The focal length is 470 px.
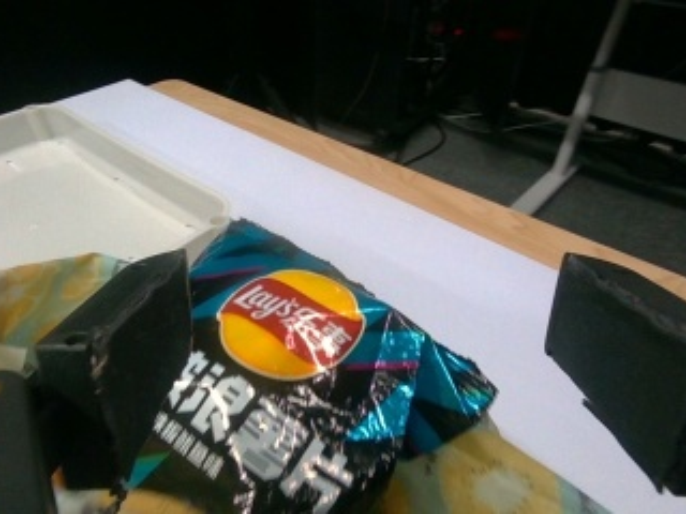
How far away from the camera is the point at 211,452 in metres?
0.16

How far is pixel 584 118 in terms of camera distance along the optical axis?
4.953 feet

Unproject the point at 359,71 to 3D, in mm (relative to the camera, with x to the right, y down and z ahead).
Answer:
(53, -627, 1576)

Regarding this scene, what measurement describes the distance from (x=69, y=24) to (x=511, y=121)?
1631 mm

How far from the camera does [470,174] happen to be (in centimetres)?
168.5

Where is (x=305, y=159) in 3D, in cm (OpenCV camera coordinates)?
(-4.0, -10.3, 49.2)

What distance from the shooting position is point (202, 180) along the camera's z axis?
1.497 ft

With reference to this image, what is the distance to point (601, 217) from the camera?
59.81 inches

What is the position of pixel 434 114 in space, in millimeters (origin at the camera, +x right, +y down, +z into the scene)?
(379, -596, 1961)

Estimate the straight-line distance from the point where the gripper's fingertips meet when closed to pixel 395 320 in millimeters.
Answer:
82

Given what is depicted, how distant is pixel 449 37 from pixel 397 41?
494 mm

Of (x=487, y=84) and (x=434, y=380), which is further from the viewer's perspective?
(x=487, y=84)

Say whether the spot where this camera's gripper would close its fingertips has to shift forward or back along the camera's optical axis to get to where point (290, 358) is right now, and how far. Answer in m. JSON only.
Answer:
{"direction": "forward", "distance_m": 0.066}

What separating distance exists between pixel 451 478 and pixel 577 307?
5.35 inches

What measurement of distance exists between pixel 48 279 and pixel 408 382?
0.603ft

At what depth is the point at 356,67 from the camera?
1.56 m

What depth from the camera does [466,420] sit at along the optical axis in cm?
17.5

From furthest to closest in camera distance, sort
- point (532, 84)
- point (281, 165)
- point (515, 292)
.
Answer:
point (532, 84) > point (281, 165) > point (515, 292)

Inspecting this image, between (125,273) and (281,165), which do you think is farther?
(281,165)

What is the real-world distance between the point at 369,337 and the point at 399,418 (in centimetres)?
3.3

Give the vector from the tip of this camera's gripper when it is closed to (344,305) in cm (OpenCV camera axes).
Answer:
(-0.4, 1.3, 8.0)

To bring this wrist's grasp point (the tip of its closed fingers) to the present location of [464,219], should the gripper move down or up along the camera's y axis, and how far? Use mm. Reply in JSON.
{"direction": "up", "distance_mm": 42}

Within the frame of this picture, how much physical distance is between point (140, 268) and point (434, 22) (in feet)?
6.68

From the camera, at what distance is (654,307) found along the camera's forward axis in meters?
0.07

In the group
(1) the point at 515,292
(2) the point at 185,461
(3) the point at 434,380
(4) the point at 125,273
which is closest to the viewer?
(4) the point at 125,273

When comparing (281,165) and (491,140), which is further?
(491,140)

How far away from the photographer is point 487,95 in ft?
6.35
